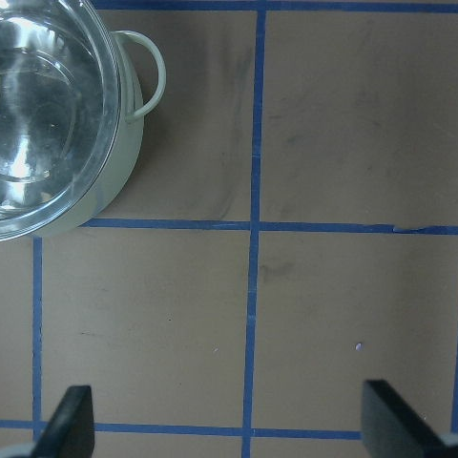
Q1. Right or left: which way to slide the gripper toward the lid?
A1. left

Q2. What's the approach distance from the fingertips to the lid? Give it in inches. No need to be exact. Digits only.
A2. 10

